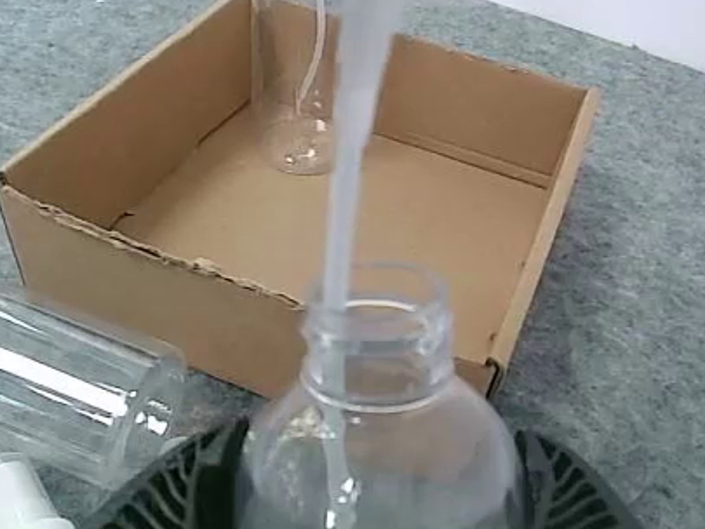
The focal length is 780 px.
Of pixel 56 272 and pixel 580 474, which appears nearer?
pixel 580 474

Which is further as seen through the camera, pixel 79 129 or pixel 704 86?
pixel 704 86

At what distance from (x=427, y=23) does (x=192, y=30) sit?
174 millimetres

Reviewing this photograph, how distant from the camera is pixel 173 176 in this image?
0.317 meters

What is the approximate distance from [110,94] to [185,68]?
1.71 inches

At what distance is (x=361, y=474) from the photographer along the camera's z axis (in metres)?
0.105

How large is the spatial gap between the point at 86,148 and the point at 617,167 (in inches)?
8.82

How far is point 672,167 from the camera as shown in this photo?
354 millimetres

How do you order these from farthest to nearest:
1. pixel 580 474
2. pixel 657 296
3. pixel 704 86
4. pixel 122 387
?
pixel 704 86 → pixel 657 296 → pixel 122 387 → pixel 580 474

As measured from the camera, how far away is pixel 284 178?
32.3 cm

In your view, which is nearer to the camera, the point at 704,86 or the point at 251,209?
the point at 251,209

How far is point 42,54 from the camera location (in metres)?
0.374

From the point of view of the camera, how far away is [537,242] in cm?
23.1

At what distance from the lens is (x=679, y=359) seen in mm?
272

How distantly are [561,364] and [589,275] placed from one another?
0.048m

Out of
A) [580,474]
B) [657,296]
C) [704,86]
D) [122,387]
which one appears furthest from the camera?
[704,86]

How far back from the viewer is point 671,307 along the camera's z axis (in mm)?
290

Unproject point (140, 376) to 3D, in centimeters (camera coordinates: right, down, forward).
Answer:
(-6.0, 3.2, 22.3)

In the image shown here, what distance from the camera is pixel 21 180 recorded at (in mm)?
241

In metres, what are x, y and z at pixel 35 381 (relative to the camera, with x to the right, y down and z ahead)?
(-0.093, 0.034, 0.231)

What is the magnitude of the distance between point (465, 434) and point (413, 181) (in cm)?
22.9

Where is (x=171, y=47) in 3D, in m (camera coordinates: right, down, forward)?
(-0.066, -0.079, 0.289)

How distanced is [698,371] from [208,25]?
220 mm
